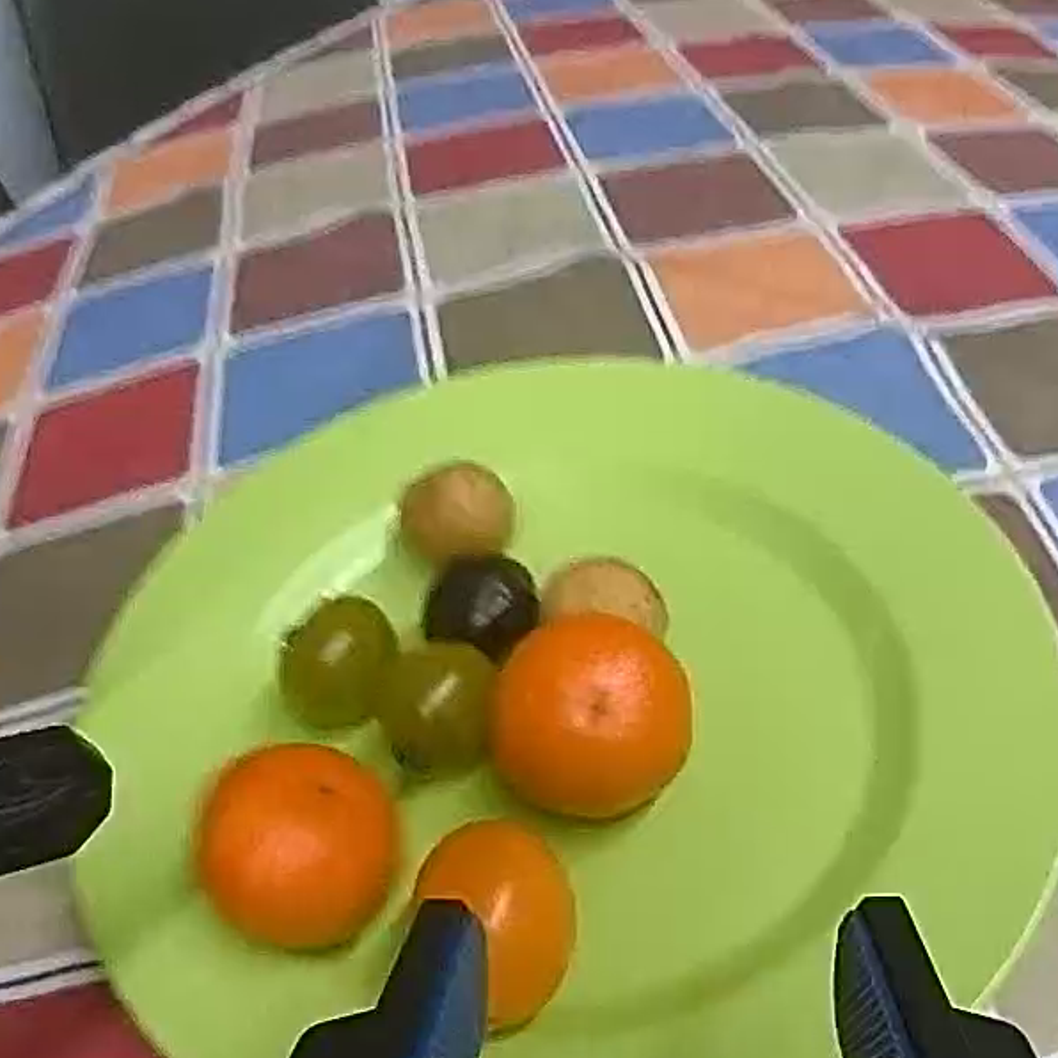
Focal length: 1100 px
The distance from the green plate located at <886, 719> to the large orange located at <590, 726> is 0.068 m.
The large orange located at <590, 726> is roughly 0.039 m across.
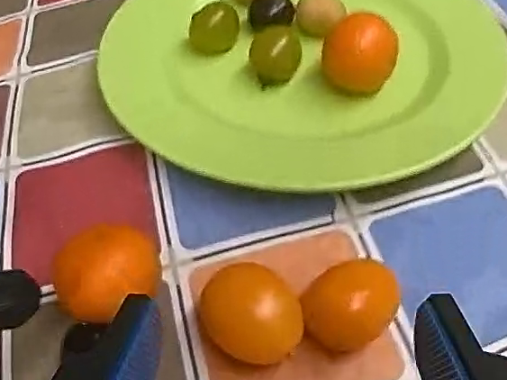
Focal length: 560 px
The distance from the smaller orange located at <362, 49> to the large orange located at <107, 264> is 0.148 m.
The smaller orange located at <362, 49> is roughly 0.036 m across.
